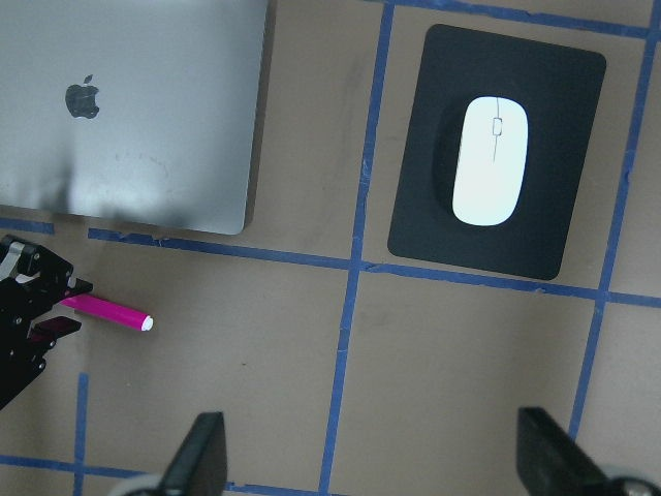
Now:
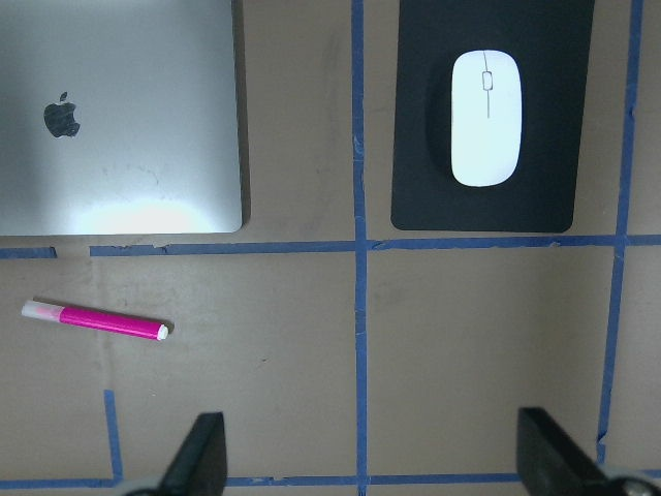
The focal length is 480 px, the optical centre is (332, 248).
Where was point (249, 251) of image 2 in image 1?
[245, 255]
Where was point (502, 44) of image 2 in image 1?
[515, 95]
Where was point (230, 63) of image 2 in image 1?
[255, 73]
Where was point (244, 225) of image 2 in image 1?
[244, 230]
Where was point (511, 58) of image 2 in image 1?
[522, 109]
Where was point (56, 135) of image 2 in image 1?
[74, 115]
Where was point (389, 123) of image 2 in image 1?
[399, 152]
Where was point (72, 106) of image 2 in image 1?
[95, 90]
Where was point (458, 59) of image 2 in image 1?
[472, 102]
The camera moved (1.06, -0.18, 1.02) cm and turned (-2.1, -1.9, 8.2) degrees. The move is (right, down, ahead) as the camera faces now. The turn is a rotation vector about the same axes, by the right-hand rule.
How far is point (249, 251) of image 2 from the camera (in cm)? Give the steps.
Same point in image 1: (245, 255)
Lens distortion: small
Without the rotation = (245, 255) rotated by (2.1, 1.9, -8.2) degrees = (262, 249)
Shift in x = 262 − 249 = 13 px
Pixels from centre = 262 − 332 = -70 px
Depth = (focal length × move right − pixels from centre × move ahead) ÷ shift = (480 × 1.06 − (-70) × 1.02) ÷ 13 = (508.8 − (-71.4)) ÷ 13 = 580.2 ÷ 13 = 44.6 cm
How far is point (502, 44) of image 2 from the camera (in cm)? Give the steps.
Same point in image 1: (515, 95)
Lens distortion: small
Without the rotation = (515, 95) rotated by (2.1, 1.9, -8.2) degrees = (510, 47)
Shift in x = 510 − 502 = 8 px, too small to triangulate
Depth ≈ 41.2 cm
